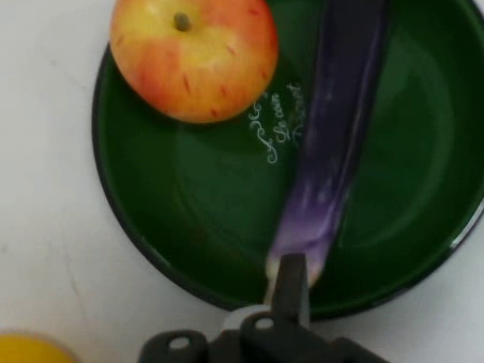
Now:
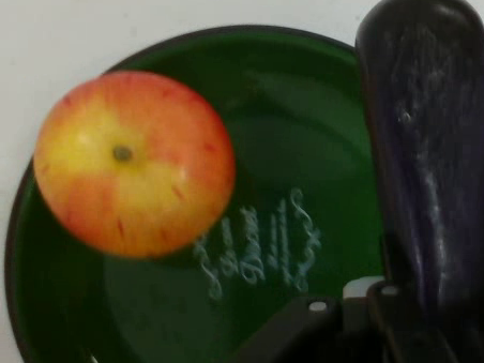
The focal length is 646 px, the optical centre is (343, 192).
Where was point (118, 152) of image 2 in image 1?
[178, 19]
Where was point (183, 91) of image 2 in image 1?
out of view
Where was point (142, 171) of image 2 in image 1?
[200, 34]
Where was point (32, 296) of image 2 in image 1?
[118, 164]
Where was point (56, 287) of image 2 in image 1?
[136, 158]
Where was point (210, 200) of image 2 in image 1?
[259, 60]
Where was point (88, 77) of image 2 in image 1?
out of view
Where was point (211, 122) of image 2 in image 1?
out of view
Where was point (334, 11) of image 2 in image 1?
out of view
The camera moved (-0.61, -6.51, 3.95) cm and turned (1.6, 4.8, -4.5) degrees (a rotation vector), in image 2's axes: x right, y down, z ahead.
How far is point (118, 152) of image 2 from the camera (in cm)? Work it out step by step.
In image 1: (178, 19)
Lens distortion: small
Without the rotation = (178, 19) rotated by (-1.6, -4.8, 4.5) degrees = (134, 19)
Disparity in y = 19 - 152 = -133 px
Pixels from centre = 19 - 192 = -173 px
Depth = (focal length * move down - pixels from centre * move ahead) / disparity = (646 * (-6.51) - (-173) * 3.95) / (-133) = (-4205.46 - (-683.35)) / (-133) = -3522.11 / (-133) = 26.5 cm
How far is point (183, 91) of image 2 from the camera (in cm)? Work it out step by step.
In image 1: out of view, so can't triangulate
Depth ≈ 28.6 cm
